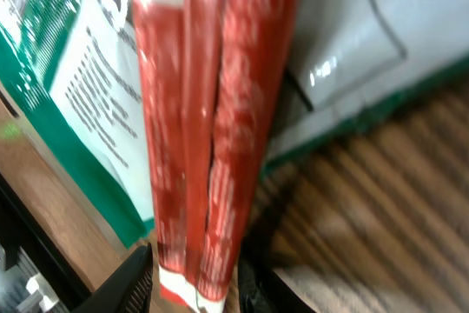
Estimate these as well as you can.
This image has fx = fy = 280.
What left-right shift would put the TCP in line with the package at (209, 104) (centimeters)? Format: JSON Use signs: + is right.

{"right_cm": 0.3}

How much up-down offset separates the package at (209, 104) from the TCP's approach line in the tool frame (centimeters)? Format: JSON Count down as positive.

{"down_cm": -5.8}

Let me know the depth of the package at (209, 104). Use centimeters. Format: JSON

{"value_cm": 5.3}

